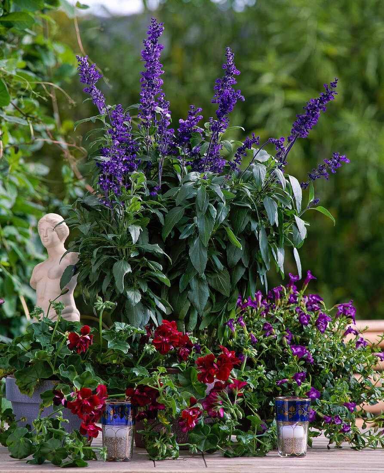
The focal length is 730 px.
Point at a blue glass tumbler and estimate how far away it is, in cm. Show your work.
Pixel: (118, 430)
Endpoints: (118, 400), (118, 461)
Size in the image = 461 - 400 = 61 px
Real size ≈ 9.0 cm
Depth = focal length * real size / size in the image = 730 * 9.0 / 61 = 107.7 cm
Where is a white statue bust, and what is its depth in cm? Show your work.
Pixel: (53, 269)
Endpoints: (51, 213), (56, 319)
Size in the image = sqrt((56 - 51)^2 + (319 - 213)^2) = 106 px
Real size ≈ 19.0 cm
Depth = focal length * real size / size in the image = 730 * 19.0 / 106 = 130.8 cm
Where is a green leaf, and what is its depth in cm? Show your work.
Pixel: (264, 246)
Endpoints: (261, 225), (268, 269)
Size in the image = sqrt((268 - 261)^2 + (269 - 225)^2) = 45 px
Real size ≈ 7.1 cm
Depth = focal length * real size / size in the image = 730 * 7.1 / 45 = 115.2 cm
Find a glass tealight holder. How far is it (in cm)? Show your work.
Pixel: (292, 425)
Endpoints: (292, 456), (293, 397)
Size in the image = sqrt((293 - 292)^2 + (456 - 397)^2) = 59 px
Real size ≈ 9.1 cm
Depth = focal length * real size / size in the image = 730 * 9.1 / 59 = 112.6 cm
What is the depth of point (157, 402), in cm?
109.8
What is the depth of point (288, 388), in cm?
119.8
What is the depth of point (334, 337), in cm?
126.8
